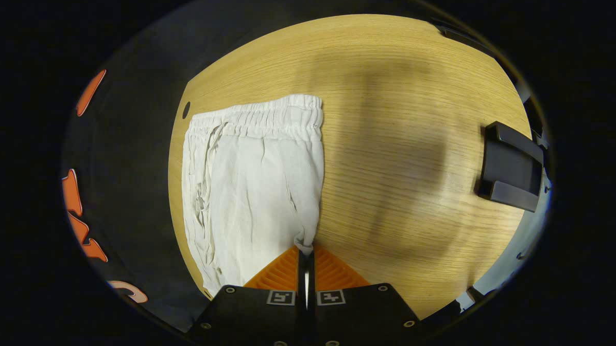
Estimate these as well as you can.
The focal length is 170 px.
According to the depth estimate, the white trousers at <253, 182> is 168 millimetres from the camera.
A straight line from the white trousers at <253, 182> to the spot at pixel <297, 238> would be 80 millimetres long.
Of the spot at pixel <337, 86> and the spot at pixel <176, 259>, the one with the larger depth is the spot at pixel <176, 259>.
